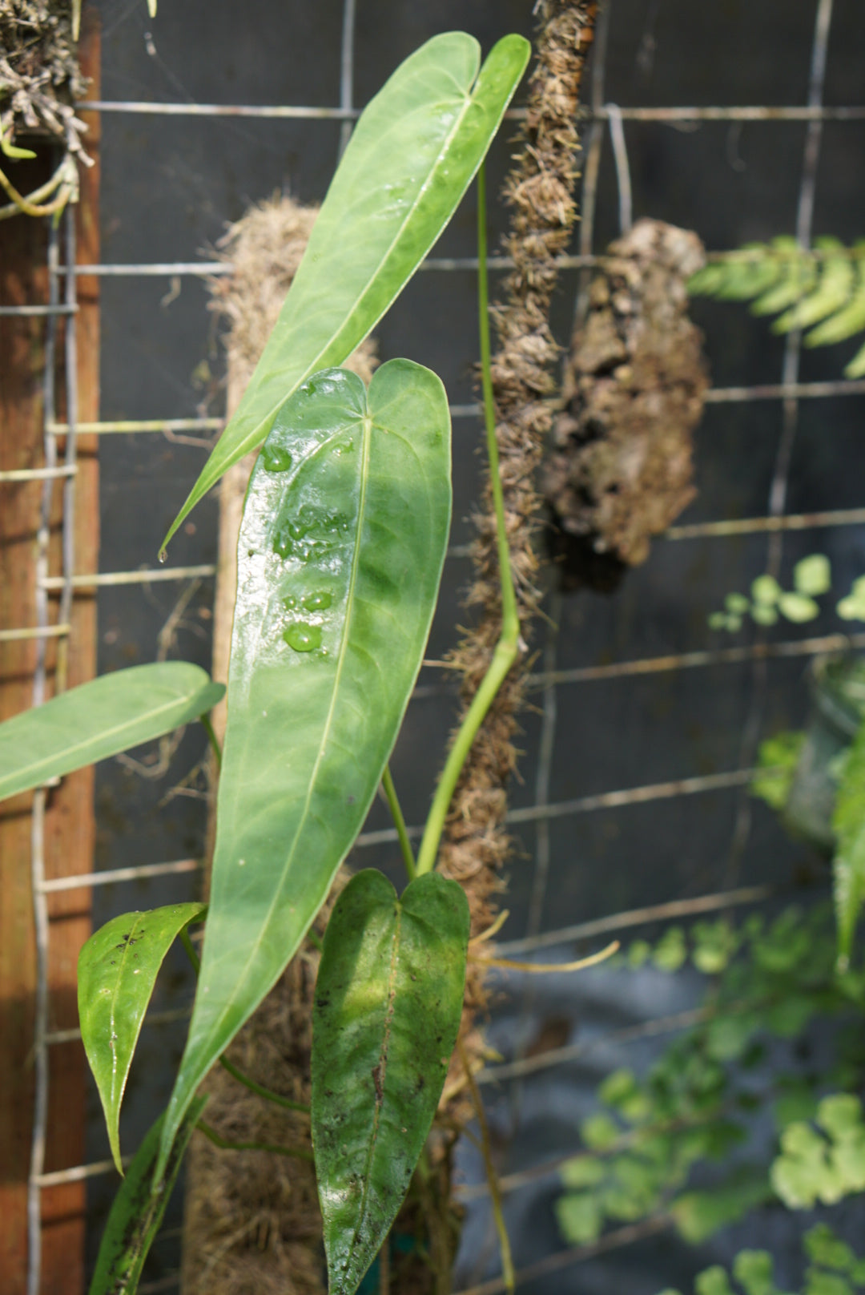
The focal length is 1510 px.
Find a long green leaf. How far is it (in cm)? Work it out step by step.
Pixel: (319, 664)
Opposite edges: (163, 1150), (396, 361)
Size in pixels = √((396 - 163)² + (1150 - 361)²) = 823 px
Physical size ≈ 22.4 cm
Depth = focal length · physical size / size in pixels = 1510 · 22.4 / 823 = 41.1 cm
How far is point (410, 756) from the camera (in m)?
0.765
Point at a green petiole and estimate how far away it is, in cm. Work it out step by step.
Pixel: (505, 575)
Opposite edges: (428, 870), (484, 176)
Size in pixels = √((484 - 428)² + (870 - 176)²) = 696 px
Physical size ≈ 24.6 cm
Depth = focal length · physical size / size in pixels = 1510 · 24.6 / 696 = 53.4 cm
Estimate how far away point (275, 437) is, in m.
0.427
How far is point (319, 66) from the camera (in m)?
0.636
